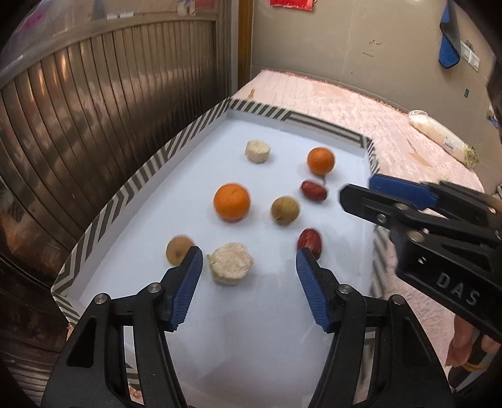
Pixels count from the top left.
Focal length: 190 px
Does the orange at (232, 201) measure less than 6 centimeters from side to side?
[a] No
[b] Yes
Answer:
b
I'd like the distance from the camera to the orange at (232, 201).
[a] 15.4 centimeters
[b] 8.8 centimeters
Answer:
a
